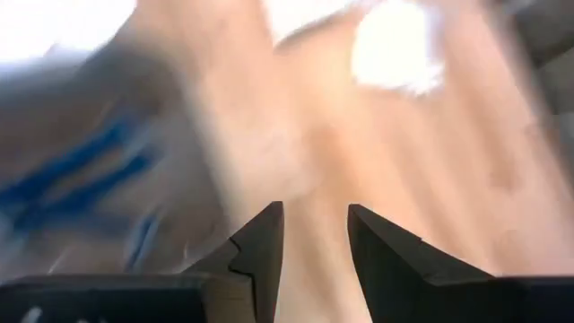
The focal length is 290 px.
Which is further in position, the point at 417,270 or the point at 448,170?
the point at 448,170

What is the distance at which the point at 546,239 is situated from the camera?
0.30 m

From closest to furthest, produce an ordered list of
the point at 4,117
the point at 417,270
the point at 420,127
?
the point at 417,270
the point at 4,117
the point at 420,127

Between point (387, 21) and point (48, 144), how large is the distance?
11.96 inches

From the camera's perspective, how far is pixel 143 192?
0.23m

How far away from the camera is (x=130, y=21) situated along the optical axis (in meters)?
0.23

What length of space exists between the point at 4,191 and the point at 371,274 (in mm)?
263

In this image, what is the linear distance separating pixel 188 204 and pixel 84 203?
0.08 meters

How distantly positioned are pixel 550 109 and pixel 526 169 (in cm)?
7.2

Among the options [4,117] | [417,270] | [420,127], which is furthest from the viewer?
[420,127]

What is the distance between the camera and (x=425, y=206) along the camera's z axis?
274 mm

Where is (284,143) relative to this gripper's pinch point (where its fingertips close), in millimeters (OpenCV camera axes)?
(-14, -37, 142)

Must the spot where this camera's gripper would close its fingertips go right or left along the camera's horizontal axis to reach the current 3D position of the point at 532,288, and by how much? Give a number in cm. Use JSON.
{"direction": "right", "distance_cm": 1.9}

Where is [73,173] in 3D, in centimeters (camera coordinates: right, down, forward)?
(-16.3, 0.7, 21.8)

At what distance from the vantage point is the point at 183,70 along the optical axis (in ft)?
0.78

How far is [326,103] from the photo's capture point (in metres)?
0.26

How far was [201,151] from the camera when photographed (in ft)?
0.78

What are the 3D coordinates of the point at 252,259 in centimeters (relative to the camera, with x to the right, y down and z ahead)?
(-0.8, 2.1, 6.5)

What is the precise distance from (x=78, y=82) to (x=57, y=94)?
1.7cm

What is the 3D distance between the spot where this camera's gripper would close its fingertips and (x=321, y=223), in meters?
0.15

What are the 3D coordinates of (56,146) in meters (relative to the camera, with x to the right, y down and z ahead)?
(-0.175, -0.013, 0.216)

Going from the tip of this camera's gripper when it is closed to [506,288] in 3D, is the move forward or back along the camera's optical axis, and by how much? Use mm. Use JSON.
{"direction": "back", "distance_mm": 72}

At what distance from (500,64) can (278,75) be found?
0.23 metres

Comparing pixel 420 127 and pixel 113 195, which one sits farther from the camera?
pixel 420 127

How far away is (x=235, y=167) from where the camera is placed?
242 millimetres

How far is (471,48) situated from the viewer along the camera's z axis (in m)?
0.29

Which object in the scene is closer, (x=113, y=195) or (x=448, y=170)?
(x=113, y=195)
